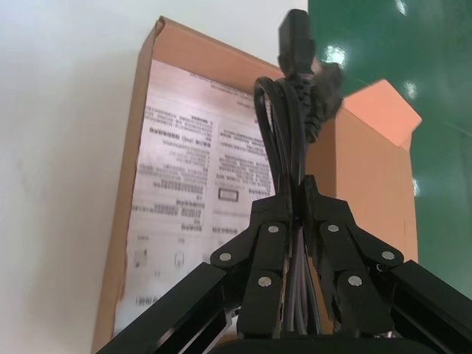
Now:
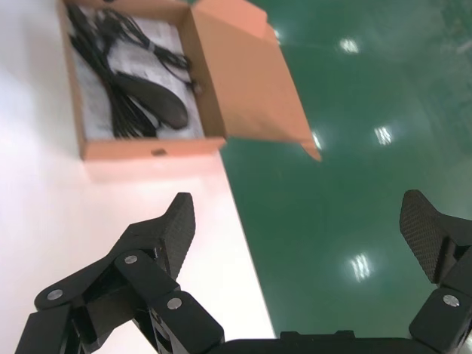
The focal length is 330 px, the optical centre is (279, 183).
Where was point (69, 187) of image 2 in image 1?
out of view
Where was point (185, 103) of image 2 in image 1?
hidden
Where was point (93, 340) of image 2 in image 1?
on the gripper
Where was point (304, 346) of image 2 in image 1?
on the gripper
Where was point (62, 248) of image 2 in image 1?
out of view
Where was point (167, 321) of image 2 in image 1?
on the gripper
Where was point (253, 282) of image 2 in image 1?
out of view
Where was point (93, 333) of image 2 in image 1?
on the gripper
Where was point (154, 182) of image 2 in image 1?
out of view
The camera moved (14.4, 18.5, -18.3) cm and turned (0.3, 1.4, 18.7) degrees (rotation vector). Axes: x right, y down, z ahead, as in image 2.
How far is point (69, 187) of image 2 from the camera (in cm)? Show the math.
Same point in image 1: out of view, so can't triangulate
Depth ≈ 38.6 cm
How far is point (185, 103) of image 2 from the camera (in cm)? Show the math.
Same point in image 1: hidden, so can't triangulate
Depth ≈ 51.7 cm
